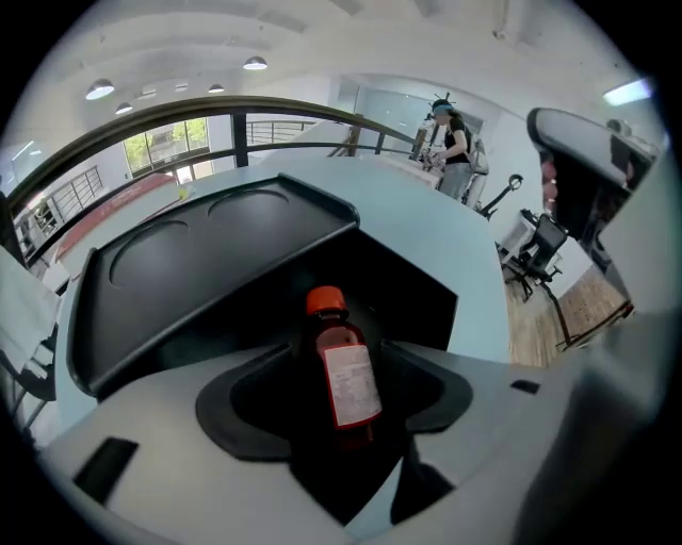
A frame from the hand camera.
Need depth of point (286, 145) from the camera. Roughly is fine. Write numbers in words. seven hundred forty-eight millimetres
